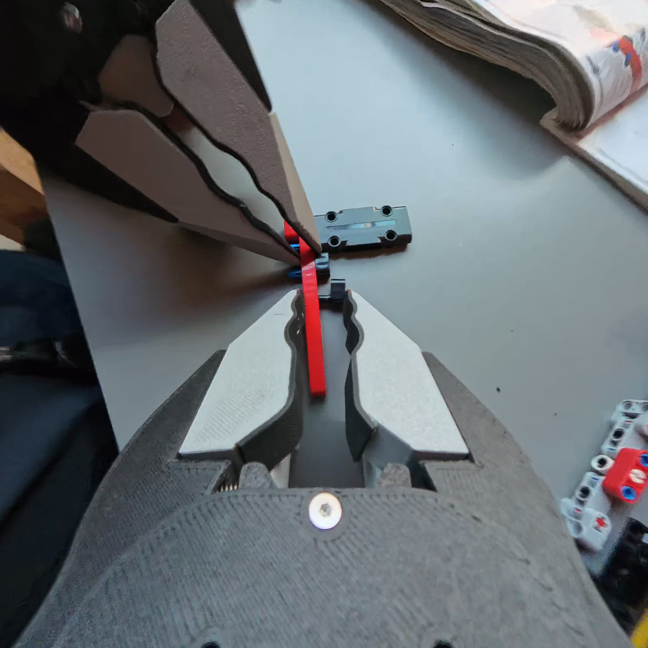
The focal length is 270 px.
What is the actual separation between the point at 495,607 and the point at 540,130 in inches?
9.69

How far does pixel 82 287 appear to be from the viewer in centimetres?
15.9

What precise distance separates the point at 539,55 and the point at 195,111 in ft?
0.650

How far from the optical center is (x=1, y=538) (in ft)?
0.396

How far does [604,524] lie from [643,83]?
250 mm

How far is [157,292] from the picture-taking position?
15.8 centimetres

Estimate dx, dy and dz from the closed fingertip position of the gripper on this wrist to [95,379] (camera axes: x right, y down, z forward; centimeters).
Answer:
(-13.8, 4.8, 1.2)

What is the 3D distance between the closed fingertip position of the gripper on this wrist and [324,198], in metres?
0.067

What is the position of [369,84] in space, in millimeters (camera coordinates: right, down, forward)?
(32, -168, 191)

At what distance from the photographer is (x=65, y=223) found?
0.170 metres

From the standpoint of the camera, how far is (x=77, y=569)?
0.045m

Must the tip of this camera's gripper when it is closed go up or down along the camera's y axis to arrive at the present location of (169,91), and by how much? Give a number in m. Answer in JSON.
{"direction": "up", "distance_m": 0.072}

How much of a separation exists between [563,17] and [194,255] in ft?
0.847

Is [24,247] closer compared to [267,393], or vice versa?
[267,393]

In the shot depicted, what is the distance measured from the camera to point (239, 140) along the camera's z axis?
112mm

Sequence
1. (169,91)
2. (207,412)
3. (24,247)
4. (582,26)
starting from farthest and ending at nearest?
(24,247) → (582,26) → (169,91) → (207,412)

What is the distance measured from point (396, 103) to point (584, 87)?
0.104 m

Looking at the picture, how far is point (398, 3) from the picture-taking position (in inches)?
7.86

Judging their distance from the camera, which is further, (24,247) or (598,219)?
(24,247)

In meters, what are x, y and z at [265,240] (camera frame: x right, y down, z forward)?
(-0.029, -0.041, 0.134)

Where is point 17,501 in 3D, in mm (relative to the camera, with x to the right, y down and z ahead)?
(-142, 83, 126)

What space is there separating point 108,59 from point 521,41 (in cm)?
21.5

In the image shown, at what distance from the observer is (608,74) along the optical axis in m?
0.150

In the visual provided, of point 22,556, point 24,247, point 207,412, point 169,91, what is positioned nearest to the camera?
point 207,412

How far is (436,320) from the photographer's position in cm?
15.0

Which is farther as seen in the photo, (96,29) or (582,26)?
(582,26)

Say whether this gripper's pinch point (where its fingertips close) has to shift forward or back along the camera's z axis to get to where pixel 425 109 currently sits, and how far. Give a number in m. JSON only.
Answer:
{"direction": "forward", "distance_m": 0.032}
